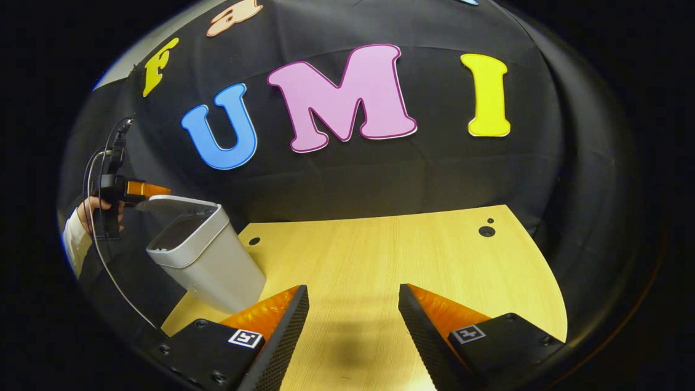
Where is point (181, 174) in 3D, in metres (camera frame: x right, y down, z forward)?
(-0.754, -0.125, 0.658)

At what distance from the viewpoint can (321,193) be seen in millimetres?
653

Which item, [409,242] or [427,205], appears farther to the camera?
[427,205]

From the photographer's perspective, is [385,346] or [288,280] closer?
[385,346]

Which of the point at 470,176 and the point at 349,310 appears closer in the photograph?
the point at 349,310

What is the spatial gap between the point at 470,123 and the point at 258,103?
0.607m

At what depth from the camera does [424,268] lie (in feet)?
1.455

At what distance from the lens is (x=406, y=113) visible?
45.5 cm

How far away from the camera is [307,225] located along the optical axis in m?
0.730

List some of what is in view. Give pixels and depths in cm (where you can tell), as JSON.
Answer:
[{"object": "white desktop bin", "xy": [208, 262], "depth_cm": 31.4}, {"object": "cable", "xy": [100, 250]}, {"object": "wooden table", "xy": [377, 256], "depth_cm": 52.2}]

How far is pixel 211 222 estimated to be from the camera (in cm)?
34.9

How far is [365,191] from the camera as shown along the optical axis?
0.624 meters

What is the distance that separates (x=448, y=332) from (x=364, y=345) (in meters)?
0.340

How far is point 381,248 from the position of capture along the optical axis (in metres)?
0.545

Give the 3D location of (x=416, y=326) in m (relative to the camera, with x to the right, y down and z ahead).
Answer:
(0.043, 0.089, 0.090)

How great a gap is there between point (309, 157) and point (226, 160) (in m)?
0.319

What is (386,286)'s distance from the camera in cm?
42.0

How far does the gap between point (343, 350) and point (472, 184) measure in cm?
62.8
